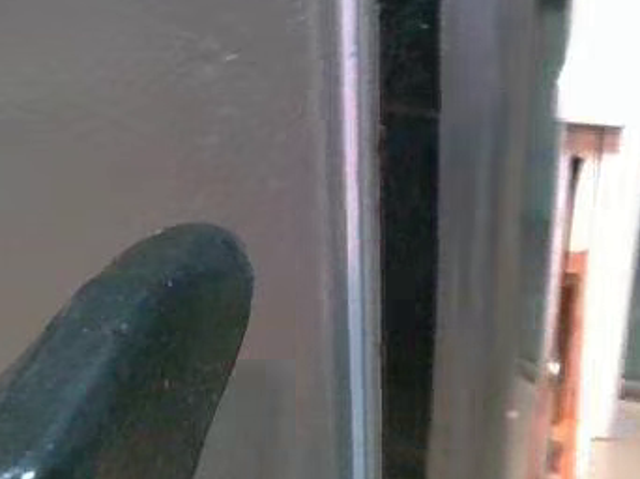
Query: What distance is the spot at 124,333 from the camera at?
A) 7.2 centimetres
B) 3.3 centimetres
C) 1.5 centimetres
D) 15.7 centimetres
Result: A
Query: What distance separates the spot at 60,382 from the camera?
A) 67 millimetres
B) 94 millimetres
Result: A
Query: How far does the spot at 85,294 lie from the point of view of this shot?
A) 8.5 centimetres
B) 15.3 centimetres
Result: A
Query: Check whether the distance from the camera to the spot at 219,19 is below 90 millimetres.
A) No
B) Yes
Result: A
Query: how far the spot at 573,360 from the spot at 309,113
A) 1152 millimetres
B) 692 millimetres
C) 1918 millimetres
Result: B
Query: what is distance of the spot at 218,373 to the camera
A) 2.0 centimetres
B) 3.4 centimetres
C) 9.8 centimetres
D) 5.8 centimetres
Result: C
